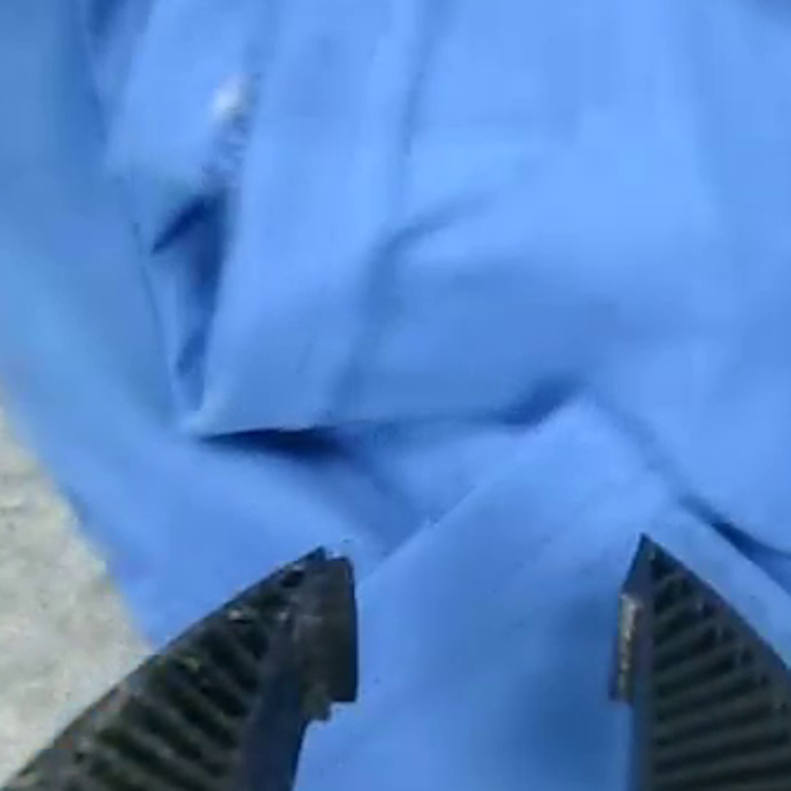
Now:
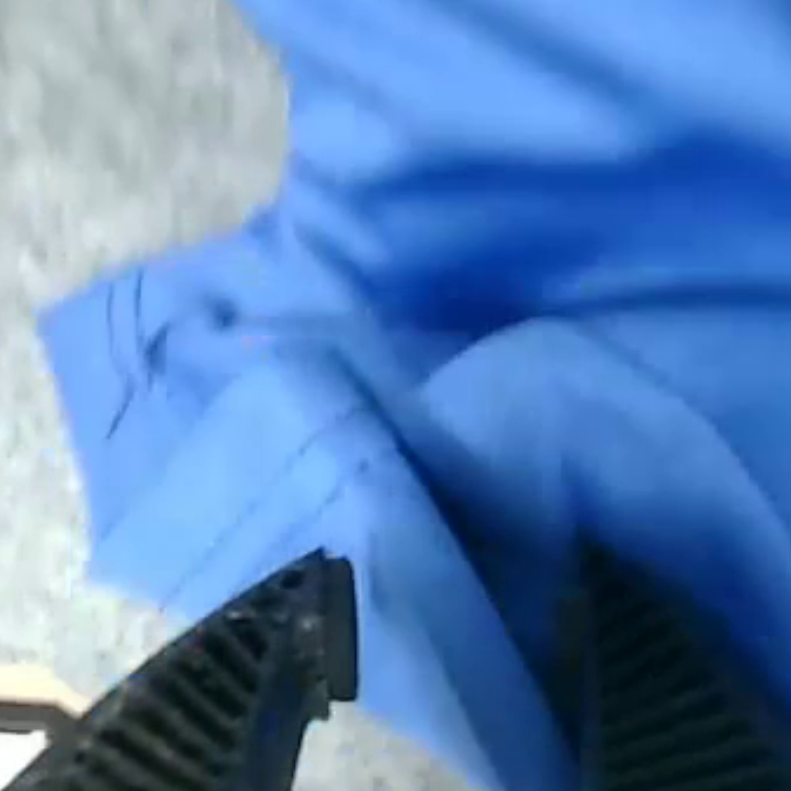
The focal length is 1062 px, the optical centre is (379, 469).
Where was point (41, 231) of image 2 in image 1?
out of view
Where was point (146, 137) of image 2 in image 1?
out of view
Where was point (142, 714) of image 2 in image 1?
on the gripper
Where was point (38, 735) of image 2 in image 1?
out of view
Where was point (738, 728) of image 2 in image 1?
on the gripper
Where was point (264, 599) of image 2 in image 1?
on the gripper
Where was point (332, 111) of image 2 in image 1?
out of view
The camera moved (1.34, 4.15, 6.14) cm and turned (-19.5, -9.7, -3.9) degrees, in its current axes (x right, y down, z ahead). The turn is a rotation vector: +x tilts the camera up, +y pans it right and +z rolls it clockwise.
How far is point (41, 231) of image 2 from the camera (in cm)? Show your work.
Same point in image 1: out of view, so can't triangulate
Depth by eye: about 16.3 cm
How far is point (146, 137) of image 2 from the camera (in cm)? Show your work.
Same point in image 1: out of view, so can't triangulate
Depth by eye: about 14.9 cm
